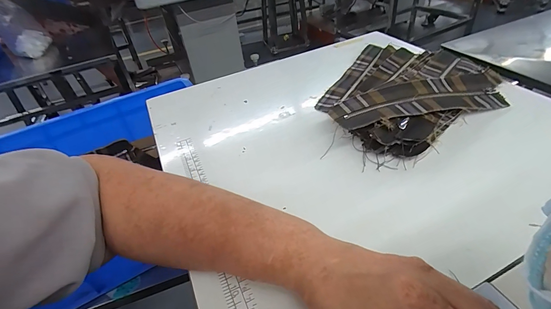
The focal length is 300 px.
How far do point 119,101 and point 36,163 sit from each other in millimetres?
520

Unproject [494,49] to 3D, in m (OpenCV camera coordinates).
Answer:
(0.830, -0.400, 1.139)

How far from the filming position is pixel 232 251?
0.782ft

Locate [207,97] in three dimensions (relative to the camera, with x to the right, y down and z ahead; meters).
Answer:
(-0.139, -0.117, 0.619)

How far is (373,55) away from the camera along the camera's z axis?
0.592 metres

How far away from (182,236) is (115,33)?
2.541 m

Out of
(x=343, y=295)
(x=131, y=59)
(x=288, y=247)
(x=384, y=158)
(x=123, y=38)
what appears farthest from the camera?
(x=131, y=59)

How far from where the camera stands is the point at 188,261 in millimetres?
262

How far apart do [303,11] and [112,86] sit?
5.605ft

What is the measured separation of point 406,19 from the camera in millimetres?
2332

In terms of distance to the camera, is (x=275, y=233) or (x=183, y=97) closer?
(x=275, y=233)

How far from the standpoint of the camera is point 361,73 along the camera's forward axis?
1.768ft

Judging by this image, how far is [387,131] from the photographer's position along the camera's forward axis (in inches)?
14.28

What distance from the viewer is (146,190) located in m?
0.262

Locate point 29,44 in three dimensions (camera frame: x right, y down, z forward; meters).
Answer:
(-0.965, -0.434, 1.180)

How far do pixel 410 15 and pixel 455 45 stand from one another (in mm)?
1329

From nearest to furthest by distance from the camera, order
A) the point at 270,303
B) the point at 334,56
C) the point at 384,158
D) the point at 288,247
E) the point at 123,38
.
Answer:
the point at 288,247, the point at 270,303, the point at 384,158, the point at 334,56, the point at 123,38

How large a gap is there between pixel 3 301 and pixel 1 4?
1.457 m

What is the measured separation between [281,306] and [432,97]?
331mm

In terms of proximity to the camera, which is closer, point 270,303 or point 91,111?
point 270,303

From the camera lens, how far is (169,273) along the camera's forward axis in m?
0.571

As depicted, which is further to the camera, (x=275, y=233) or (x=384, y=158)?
(x=384, y=158)

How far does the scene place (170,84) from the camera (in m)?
0.762
